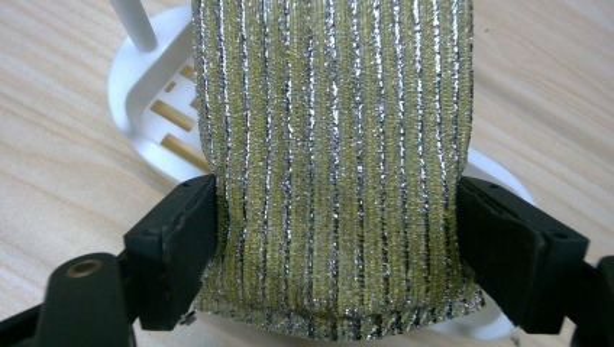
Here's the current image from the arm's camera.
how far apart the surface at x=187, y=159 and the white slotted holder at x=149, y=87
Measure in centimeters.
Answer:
3.0 centimeters
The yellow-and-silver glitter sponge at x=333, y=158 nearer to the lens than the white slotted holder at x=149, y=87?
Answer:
yes
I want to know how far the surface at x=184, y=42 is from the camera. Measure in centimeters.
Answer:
11.9 centimeters
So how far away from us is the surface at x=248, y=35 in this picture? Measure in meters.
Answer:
0.083 meters
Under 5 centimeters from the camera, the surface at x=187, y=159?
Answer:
no
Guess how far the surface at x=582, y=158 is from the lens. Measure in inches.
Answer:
6.3 inches
